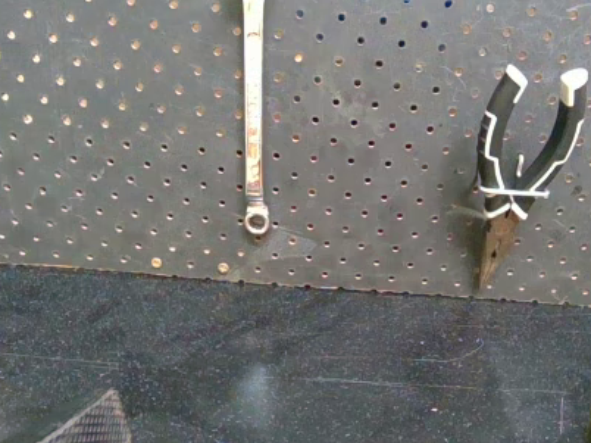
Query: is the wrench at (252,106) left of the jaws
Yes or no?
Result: yes
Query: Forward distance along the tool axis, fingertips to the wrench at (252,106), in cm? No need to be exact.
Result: 24 cm
